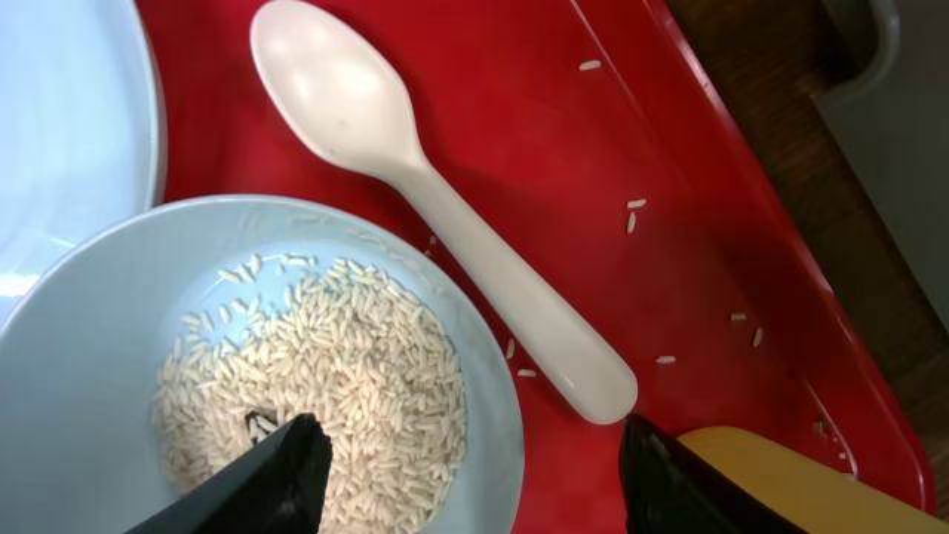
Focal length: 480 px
Query: Compute the distance along the gripper's forward axis from the finger tips to the tray at (558, 140). Measure in mm. Tell me briefly.
Result: 79 mm or so.
Query: Compute the distance along the gripper's forward axis from the finger tips to the white rice at (347, 361). Measure in mm. Tell me briefly.
Result: 45 mm or so.
Query: Is the pointing axis of your fingers within 30 mm of the tray at (558, 140)?
Result: No
